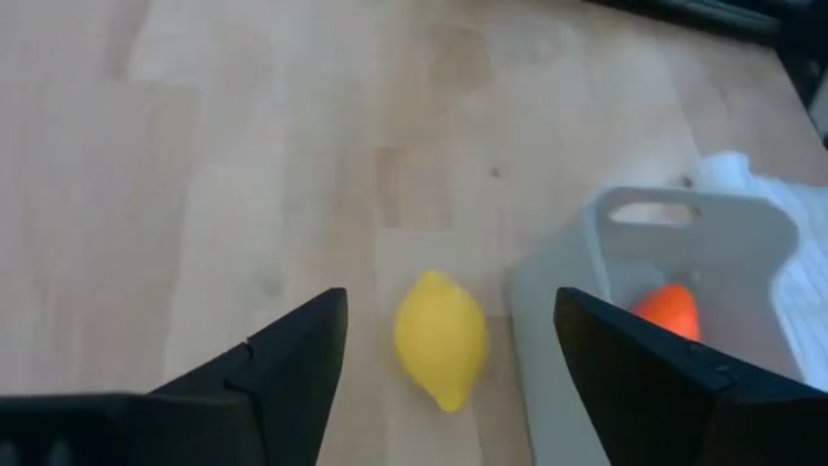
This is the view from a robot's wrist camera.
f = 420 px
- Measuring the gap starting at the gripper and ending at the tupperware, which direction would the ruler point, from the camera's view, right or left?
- Right
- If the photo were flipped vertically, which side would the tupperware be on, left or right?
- Right
